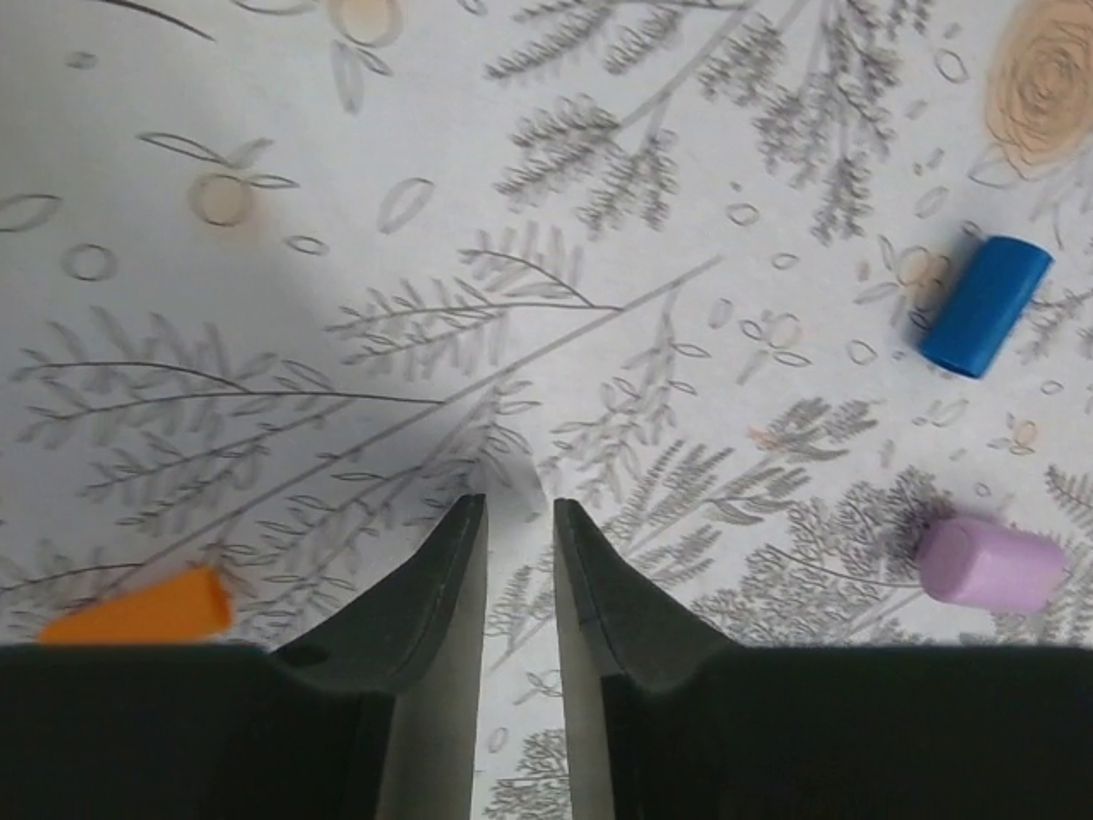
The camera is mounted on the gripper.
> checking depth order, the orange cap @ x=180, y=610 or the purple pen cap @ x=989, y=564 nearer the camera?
the orange cap
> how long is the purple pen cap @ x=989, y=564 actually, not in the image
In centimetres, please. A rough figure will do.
4 centimetres
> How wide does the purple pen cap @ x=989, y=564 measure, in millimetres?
22 millimetres
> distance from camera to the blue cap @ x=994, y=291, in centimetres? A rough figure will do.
17 centimetres
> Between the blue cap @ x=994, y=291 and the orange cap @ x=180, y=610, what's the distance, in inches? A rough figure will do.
7 inches
